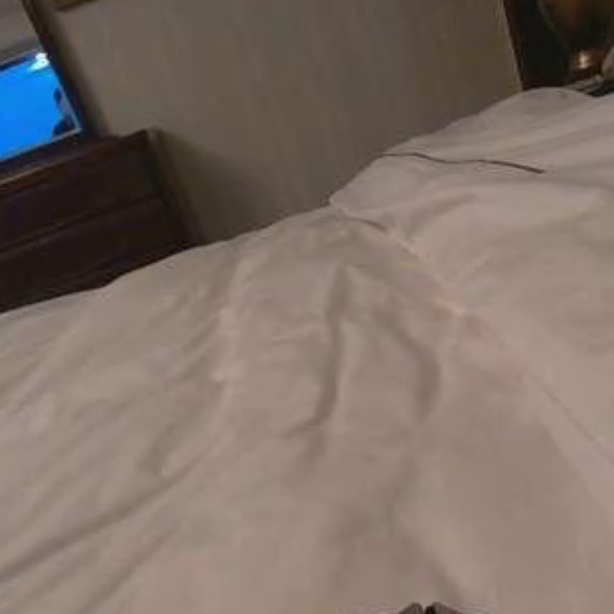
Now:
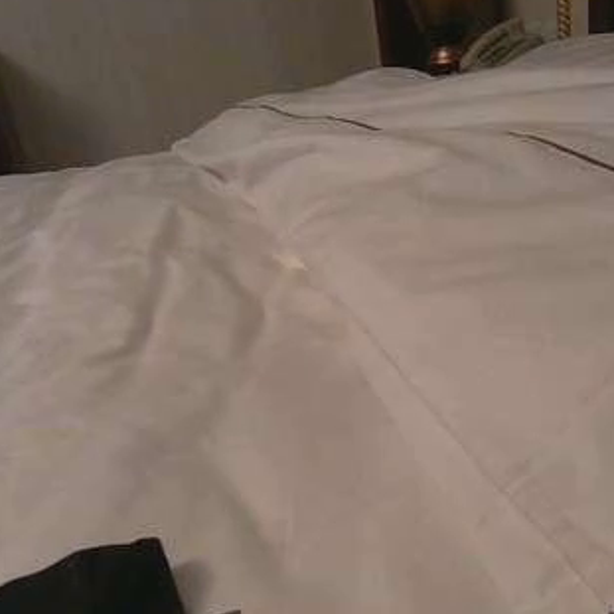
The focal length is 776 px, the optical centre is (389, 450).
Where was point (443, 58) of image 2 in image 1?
[584, 62]
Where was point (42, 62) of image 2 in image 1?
[206, 135]
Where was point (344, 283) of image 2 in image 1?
[518, 341]
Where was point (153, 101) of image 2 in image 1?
[305, 153]
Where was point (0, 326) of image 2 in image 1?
[204, 405]
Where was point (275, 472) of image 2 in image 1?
[472, 541]
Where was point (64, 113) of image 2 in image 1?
[228, 178]
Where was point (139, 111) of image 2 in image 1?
[294, 165]
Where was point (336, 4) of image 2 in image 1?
[470, 28]
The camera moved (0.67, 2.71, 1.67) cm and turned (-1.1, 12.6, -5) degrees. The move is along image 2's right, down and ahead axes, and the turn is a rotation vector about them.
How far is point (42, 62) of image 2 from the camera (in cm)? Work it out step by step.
Same point in image 1: (206, 135)
Lens distortion: small
With the camera's turn undone = (206, 135) rotated by (1.1, -12.6, 5) degrees = (43, 68)
Disparity in y = 68 - 62 = 6 px, too small to triangulate
Estimated depth ≈ 297.0 cm
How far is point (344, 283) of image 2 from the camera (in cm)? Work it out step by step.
Same point in image 1: (518, 341)
Lens distortion: small
With the camera's turn undone = (518, 341) rotated by (1.1, -12.6, 5) degrees = (356, 331)
Disparity in y = 331 - 283 = 48 px
Pixels from centre = 331 - 450 = -119 px
Depth = (focal length * move down - pixels from centre * move ahead) / disparity = (776 * 2.71 - (-119) * 1.67) / 48 = (2102.96 - (-198.73)) / 48 = 2301.69 / 48 = 48.0 cm
